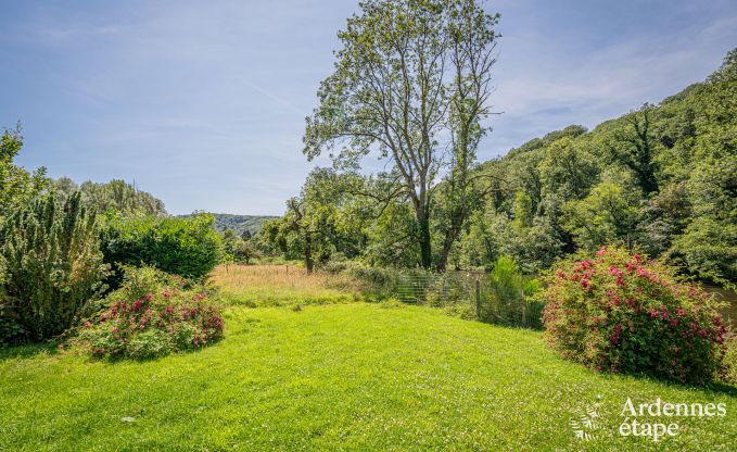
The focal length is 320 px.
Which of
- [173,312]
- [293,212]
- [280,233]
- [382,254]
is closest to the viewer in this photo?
[173,312]

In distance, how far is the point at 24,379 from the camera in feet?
17.6

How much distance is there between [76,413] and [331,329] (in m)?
5.64

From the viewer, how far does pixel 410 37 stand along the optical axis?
1845cm

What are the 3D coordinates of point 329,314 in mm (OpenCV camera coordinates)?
(-1392, 3152, 11422)

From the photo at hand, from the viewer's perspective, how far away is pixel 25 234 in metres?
7.62

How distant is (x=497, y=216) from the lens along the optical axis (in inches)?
1736

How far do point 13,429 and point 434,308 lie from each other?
12.7 metres

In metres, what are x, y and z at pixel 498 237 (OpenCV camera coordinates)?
(15.85, 1.39, 39.00)

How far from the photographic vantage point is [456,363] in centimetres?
657

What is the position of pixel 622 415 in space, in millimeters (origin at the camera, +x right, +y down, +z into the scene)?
(3544, 2643, 4473)

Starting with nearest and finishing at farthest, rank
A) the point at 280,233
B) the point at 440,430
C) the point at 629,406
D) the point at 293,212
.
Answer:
the point at 440,430, the point at 629,406, the point at 293,212, the point at 280,233

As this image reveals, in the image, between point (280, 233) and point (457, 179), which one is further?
point (280, 233)

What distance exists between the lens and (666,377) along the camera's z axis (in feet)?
20.1

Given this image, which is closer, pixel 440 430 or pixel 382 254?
pixel 440 430

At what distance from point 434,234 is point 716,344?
17728 mm

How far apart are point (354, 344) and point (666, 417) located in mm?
5517

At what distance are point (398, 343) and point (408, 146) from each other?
14454mm

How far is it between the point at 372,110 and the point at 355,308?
42.0ft

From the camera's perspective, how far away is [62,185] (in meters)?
70.2

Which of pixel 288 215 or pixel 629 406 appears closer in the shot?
pixel 629 406

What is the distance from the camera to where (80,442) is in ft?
12.1

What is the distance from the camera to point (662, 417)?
4.46m
